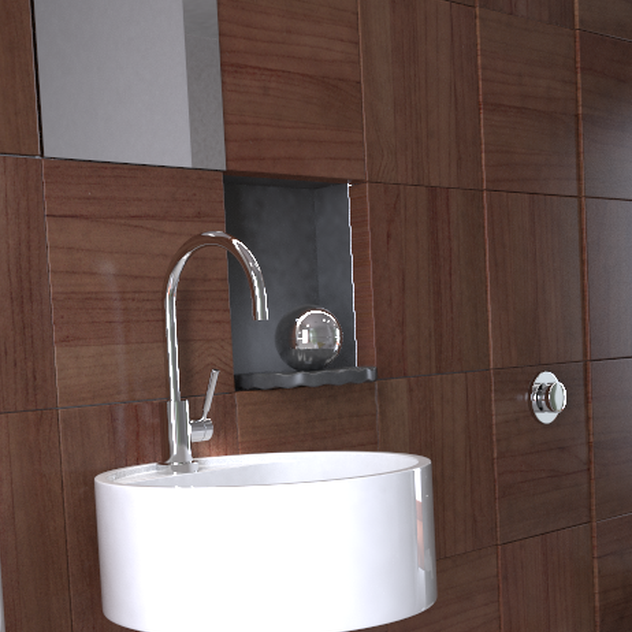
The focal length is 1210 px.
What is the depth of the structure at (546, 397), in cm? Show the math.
Endpoints: (548, 370), (548, 424)
Physical span ≈ 10.0 cm
Span in the image = 424 - 370 = 54 px
Depth = focal length × physical span / span in the image = 1210 × 10.0 / 54 = 224.1 cm
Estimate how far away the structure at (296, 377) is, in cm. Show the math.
Endpoints: (235, 383), (376, 374)
Physical span ≈ 21.7 cm
Span in the image = √((376 - 235)² + (383 - 374)²) = 141 px
Depth = focal length × physical span / span in the image = 1210 × 21.7 / 141 = 186.2 cm
